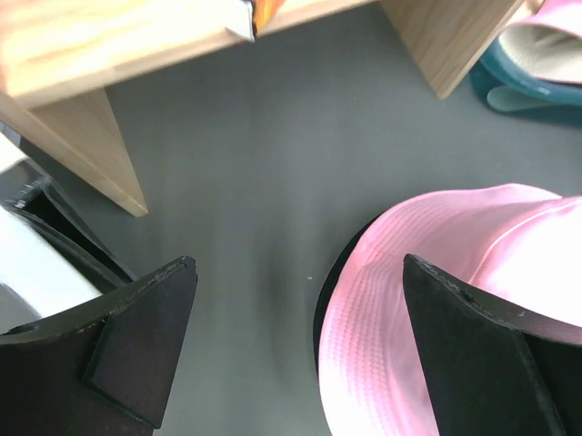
The range from the camera to pixel <489, 32> is 0.338 m.
The range from the camera to pixel <503, 150> is 0.429 m.
The range from the camera to pixel <226, 56> is 0.440 m.
The range from the camera to pixel <445, 90> is 0.428 m.
The range from the camera to pixel <177, 279> is 0.128 m.
